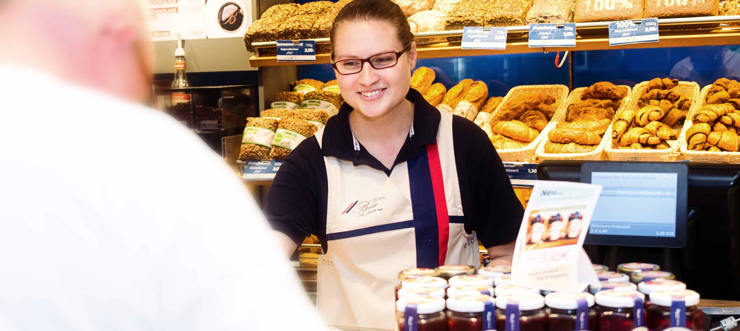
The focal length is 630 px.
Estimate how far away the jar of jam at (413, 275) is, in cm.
124.5
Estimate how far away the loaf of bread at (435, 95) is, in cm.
319.8
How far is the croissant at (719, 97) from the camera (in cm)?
268.8
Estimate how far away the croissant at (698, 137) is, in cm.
251.6
